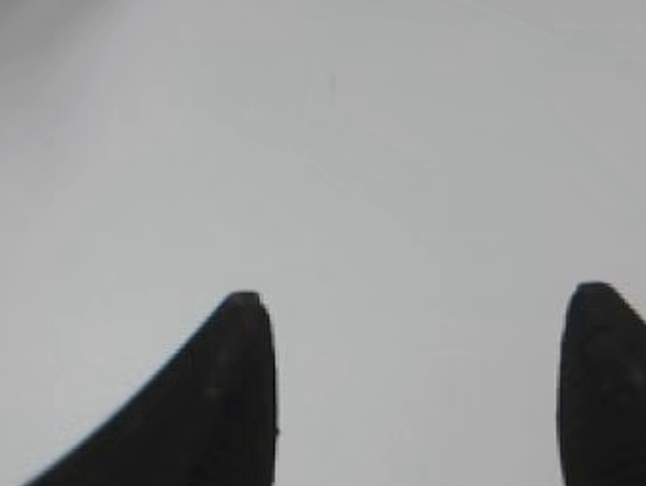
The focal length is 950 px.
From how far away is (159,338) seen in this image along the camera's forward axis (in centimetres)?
37.0

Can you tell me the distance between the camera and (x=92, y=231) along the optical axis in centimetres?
39.9

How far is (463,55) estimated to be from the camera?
0.438 m

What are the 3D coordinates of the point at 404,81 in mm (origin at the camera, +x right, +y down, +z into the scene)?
(37, -74, 432)

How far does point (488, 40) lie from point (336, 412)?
0.645ft

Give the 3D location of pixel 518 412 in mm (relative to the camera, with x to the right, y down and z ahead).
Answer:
(70, 61, 342)

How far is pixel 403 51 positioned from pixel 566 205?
0.112m

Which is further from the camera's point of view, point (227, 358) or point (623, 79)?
point (623, 79)

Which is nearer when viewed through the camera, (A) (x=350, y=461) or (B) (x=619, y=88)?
(A) (x=350, y=461)

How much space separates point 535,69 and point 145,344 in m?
0.210

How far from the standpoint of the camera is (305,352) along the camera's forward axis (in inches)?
14.24

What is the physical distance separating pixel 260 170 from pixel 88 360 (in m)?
0.102

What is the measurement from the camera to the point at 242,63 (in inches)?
17.47

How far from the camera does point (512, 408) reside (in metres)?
0.343

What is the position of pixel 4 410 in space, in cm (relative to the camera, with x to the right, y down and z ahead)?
(-11.0, 5.8, 36.0)

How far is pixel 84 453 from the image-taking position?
0.284 feet

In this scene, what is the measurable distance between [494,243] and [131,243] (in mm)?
145

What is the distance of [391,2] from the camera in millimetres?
461

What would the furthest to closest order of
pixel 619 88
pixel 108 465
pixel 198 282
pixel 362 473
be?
1. pixel 619 88
2. pixel 198 282
3. pixel 362 473
4. pixel 108 465

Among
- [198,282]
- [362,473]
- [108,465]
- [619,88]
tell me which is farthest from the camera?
[619,88]

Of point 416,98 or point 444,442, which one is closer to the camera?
point 444,442

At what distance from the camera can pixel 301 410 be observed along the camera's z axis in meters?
0.350

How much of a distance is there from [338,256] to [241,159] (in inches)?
2.58
